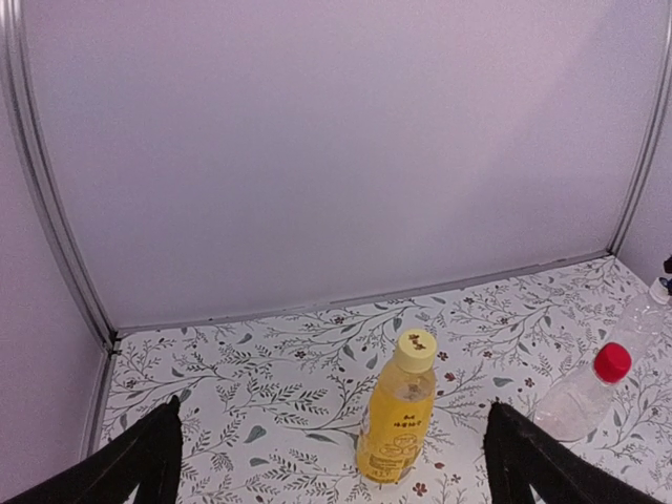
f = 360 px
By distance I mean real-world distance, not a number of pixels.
Compute the norm of the vector from pixel (x=565, y=381) to pixel (x=412, y=358). Round it.

Approximately 6 in

Estimate the camera's range to pixel (x=608, y=173). Round it.

Approximately 25 in

the depth at pixel (x=565, y=381)? Round it.

Approximately 10 in

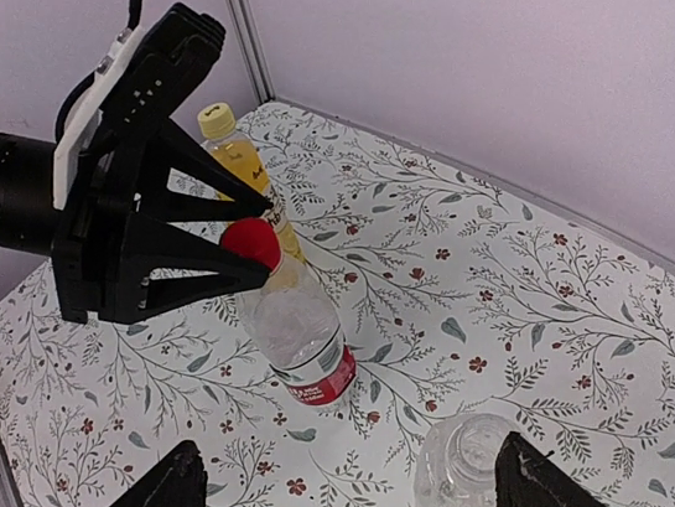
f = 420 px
Compute the norm of the vector from pixel (x=119, y=89) to pixel (x=629, y=456). Round it.

Approximately 17 in

Estimate the camera's range to pixel (x=320, y=185). Round it.

Approximately 23 in

the depth at pixel (x=119, y=89)? Round it.

Approximately 5 in

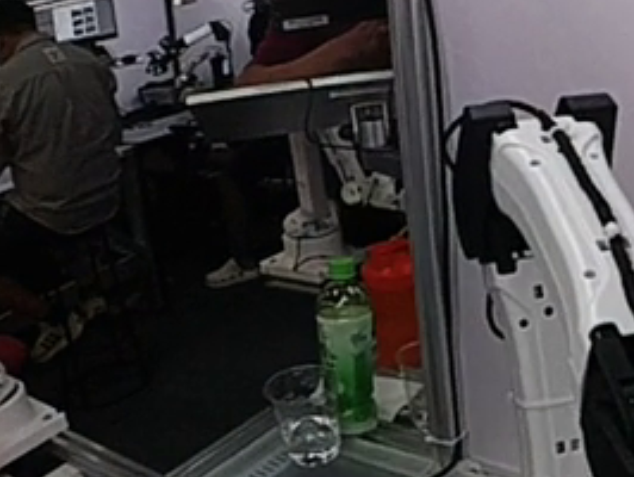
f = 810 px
Compute the norm of the vector from pixel (x=106, y=129) to pixel (x=370, y=413). Round it.

Approximately 83 in

Estimate the camera's range to pixel (x=98, y=227). Round it.

Approximately 117 in

the depth at pixel (x=17, y=451)? Round it.

Approximately 39 in

